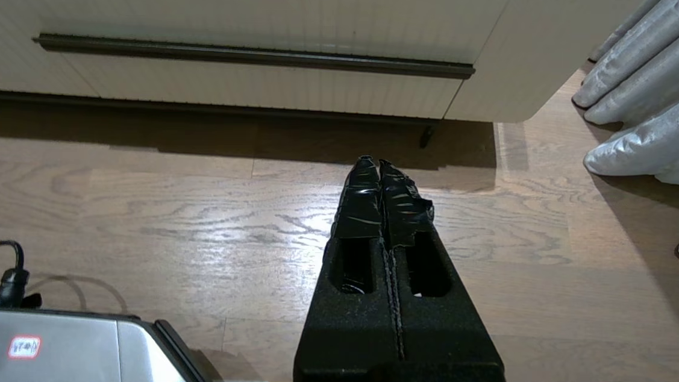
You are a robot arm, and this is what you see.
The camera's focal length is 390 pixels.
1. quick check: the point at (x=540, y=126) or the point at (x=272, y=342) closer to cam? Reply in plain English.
That would be the point at (x=272, y=342).
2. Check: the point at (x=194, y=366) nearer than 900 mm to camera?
yes
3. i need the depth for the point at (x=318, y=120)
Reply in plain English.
Looks like 806 mm.
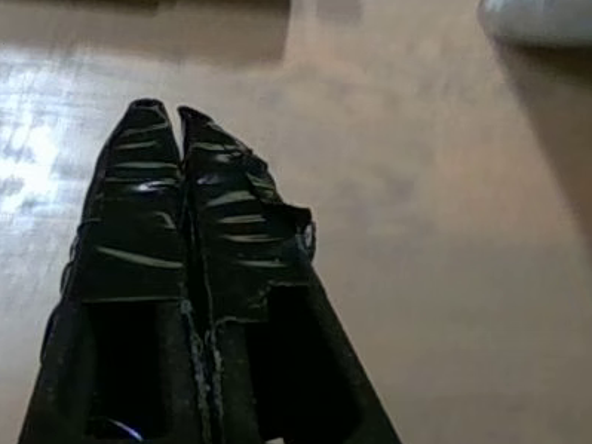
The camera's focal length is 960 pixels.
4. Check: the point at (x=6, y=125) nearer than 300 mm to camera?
no
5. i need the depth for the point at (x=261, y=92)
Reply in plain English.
Looks like 817 mm.
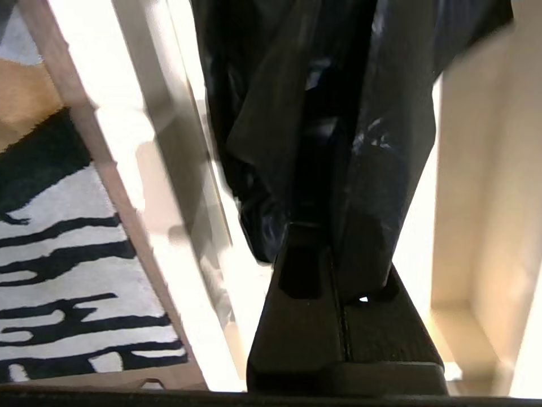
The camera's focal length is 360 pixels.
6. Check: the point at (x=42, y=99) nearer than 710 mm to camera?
yes
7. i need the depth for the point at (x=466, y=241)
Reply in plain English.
Looks like 300 mm.
